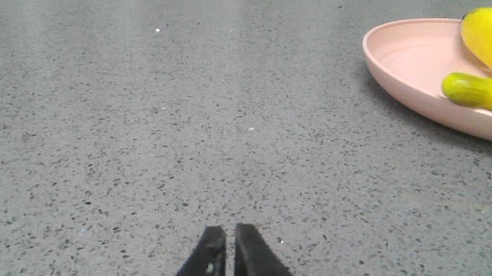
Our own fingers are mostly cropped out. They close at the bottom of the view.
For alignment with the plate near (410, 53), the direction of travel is right.
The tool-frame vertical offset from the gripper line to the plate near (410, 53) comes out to 33 millimeters up.
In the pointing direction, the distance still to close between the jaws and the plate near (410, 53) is 265 millimeters.
